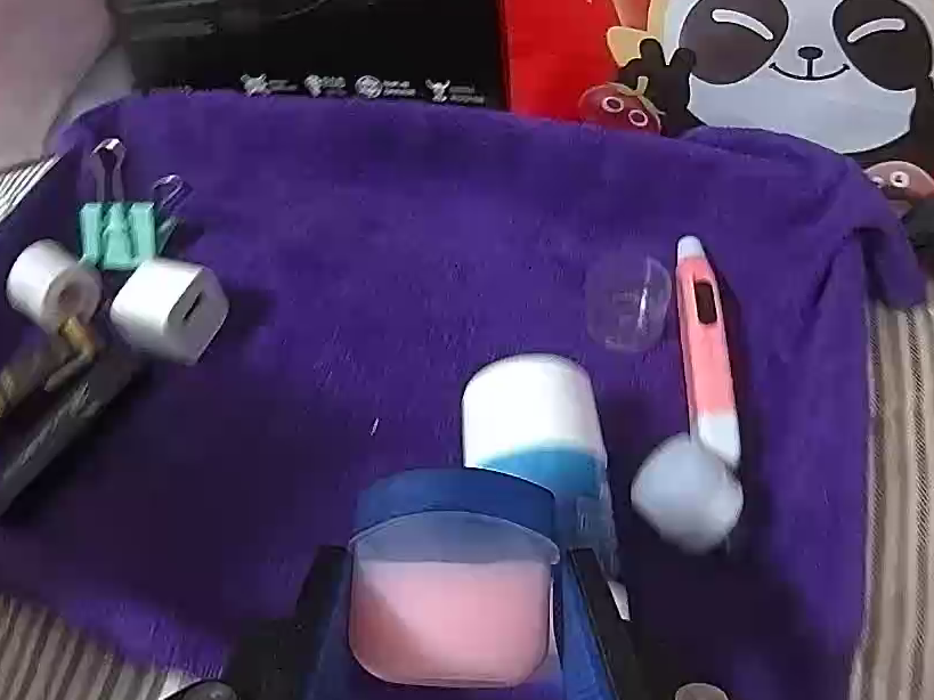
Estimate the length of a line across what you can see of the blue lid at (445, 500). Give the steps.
True size ≈ 3.4 cm
Edge pixels: (358, 498), (554, 504)
Size in the image = √((554 - 358)² + (504 - 498)²) = 196 px
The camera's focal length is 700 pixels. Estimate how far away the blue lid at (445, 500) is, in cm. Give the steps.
Depth = focal length × true size / size in the image = 700 × 3.4 / 196 = 12.1 cm
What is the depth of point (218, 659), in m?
0.142
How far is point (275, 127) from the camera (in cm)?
27.3
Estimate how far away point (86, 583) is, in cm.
15.7
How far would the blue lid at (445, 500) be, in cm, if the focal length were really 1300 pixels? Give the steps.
Depth = focal length × true size / size in the image = 1300 × 3.4 / 196 = 22.6 cm
